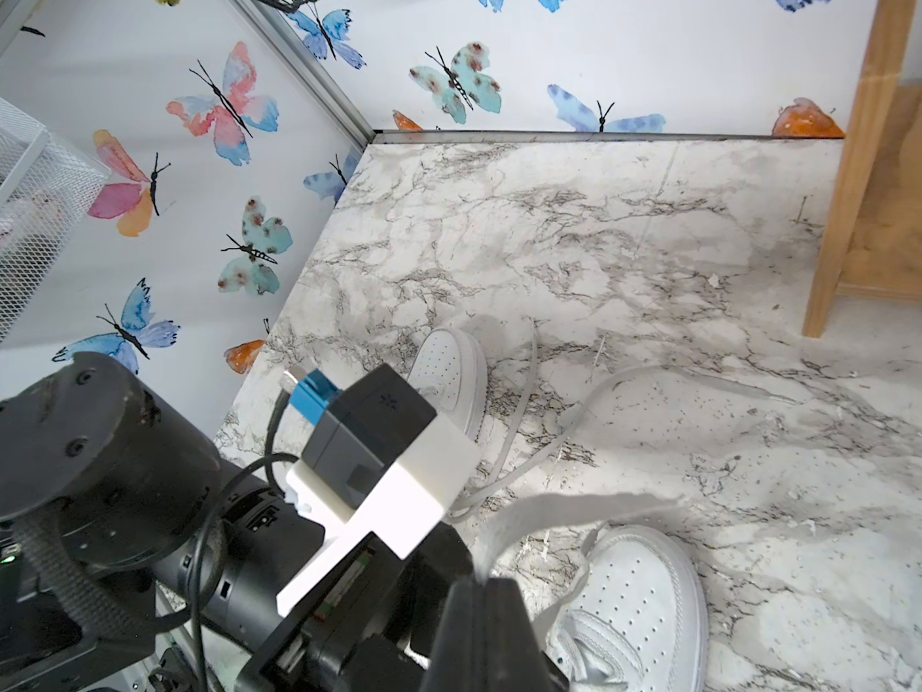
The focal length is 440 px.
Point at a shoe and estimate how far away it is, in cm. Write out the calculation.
Position in the image: (449, 366)
Endpoints: (422, 344), (485, 399)
Apparent size = √((485 − 422)² + (399 − 344)²) = 84 px
True size ≈ 8.2 cm
Depth = focal length × true size ÷ apparent size = 440 × 8.2 ÷ 84 = 43.0 cm
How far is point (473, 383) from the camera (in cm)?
43.5
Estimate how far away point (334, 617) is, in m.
0.159
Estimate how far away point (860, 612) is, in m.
0.276
